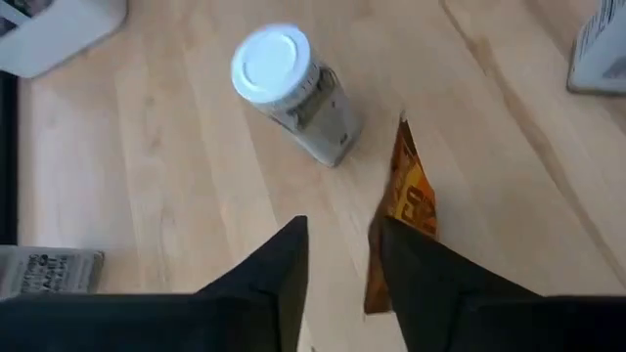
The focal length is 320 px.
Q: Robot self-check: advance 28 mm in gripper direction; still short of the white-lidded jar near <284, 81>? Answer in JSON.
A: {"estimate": true}
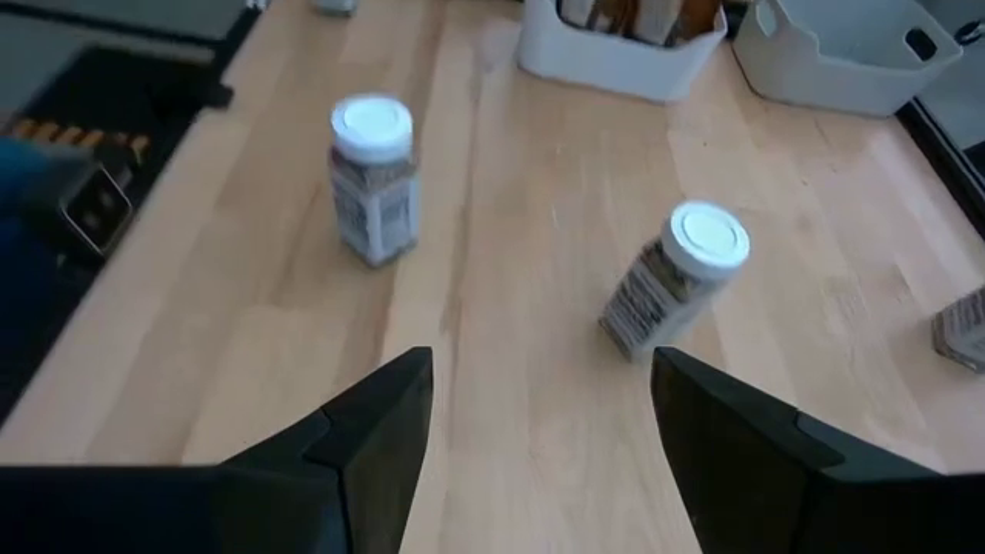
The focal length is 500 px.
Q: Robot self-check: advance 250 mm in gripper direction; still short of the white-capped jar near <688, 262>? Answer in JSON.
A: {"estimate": false}
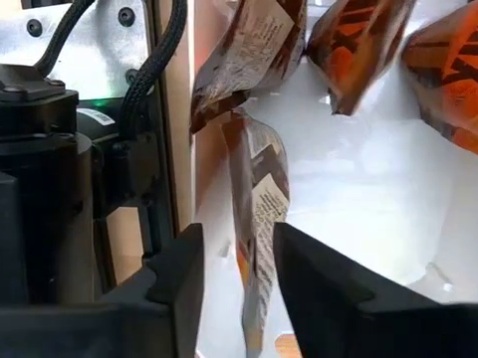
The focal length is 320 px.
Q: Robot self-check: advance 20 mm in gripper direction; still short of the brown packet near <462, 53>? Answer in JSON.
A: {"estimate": true}
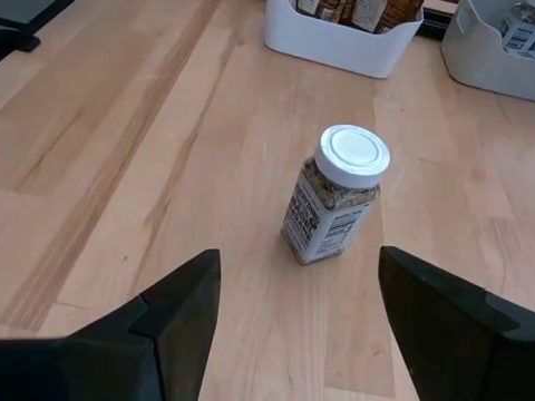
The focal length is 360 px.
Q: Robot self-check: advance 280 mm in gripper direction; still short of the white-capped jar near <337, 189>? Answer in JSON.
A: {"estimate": false}
